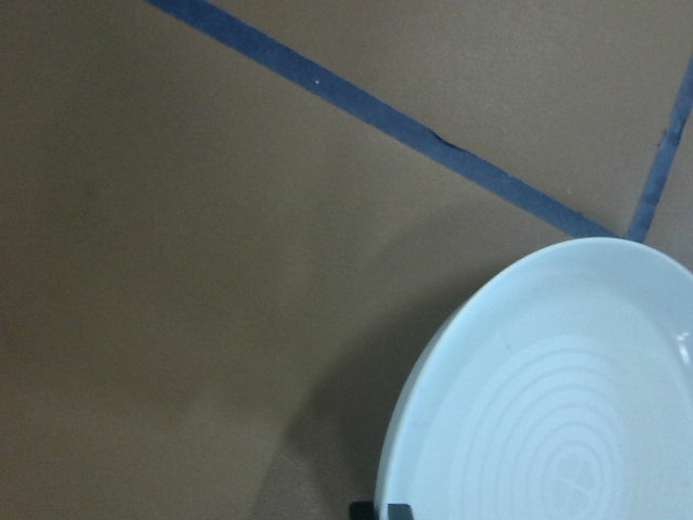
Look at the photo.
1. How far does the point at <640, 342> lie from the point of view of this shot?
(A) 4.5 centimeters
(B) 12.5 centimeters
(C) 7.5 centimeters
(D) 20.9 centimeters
(D)
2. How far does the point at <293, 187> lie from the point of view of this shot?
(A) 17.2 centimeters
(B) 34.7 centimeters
(A)
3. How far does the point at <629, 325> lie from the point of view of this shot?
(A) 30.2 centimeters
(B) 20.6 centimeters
(B)
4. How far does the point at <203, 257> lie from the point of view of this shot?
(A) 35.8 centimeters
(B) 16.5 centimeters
(B)
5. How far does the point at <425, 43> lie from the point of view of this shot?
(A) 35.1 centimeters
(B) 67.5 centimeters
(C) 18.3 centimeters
(C)
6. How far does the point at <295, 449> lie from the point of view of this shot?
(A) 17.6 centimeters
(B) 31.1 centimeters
(A)
